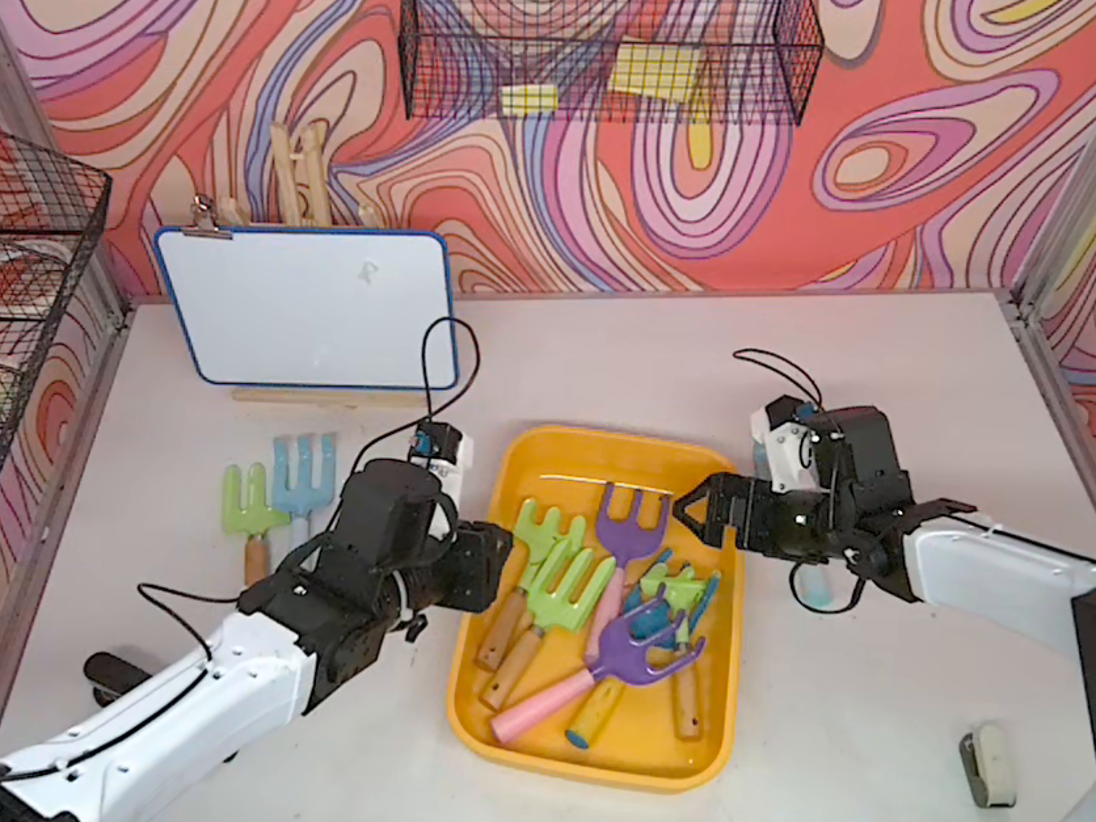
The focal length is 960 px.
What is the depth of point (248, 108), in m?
1.064
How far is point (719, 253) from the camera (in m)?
1.224
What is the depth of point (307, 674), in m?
0.578
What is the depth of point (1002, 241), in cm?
121.5
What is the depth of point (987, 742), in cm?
83.5
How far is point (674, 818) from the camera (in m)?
0.830
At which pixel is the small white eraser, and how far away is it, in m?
(989, 758), 0.827 m
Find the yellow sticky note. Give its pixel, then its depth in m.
(656, 70), 0.912 m
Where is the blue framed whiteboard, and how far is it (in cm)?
(376, 293), 98.8 cm
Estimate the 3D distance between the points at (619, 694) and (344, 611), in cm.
36.2
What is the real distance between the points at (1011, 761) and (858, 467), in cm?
31.7
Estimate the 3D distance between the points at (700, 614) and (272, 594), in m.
0.476
